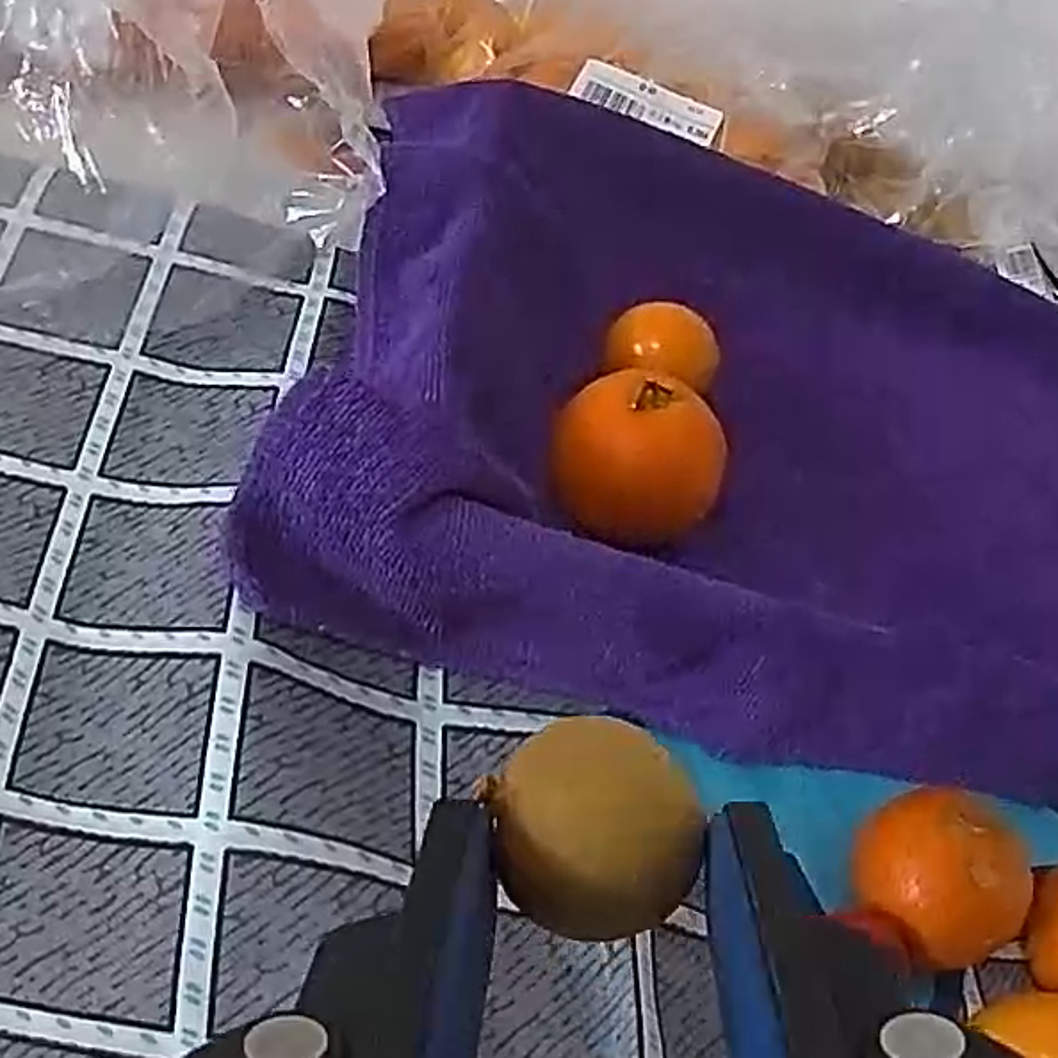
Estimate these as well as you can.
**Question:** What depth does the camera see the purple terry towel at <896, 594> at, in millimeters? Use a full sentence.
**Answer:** Looking through the camera, the purple terry towel at <896, 594> is about 298 mm away.

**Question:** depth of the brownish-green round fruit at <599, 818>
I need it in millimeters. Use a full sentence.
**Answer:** Relative to the camera, the brownish-green round fruit at <599, 818> sits at a depth of 116 mm.

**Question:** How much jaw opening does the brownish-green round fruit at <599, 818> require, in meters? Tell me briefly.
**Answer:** The brownish-green round fruit at <599, 818> is roughly 0.024 m across.

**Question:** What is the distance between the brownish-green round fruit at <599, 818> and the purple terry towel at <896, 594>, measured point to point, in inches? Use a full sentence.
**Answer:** From the brownish-green round fruit at <599, 818> to the purple terry towel at <896, 594> it is 7.9 in.

